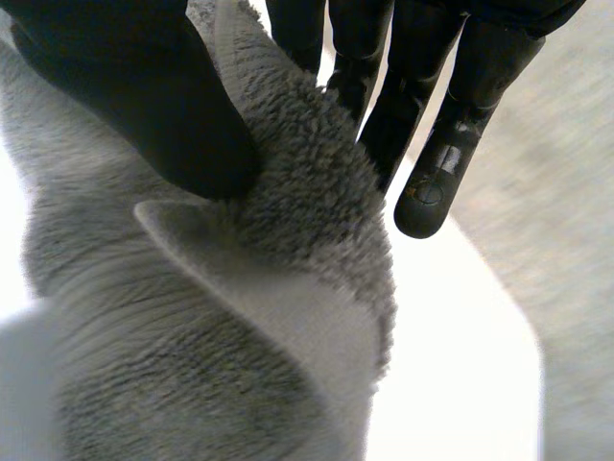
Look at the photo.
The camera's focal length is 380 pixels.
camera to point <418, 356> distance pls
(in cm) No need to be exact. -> 34 centimetres
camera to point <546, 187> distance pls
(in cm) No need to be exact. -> 54 centimetres
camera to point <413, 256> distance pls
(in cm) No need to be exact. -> 44 centimetres
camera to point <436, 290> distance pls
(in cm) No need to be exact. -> 44 centimetres
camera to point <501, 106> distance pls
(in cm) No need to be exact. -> 54 centimetres
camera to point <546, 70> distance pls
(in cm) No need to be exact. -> 50 centimetres
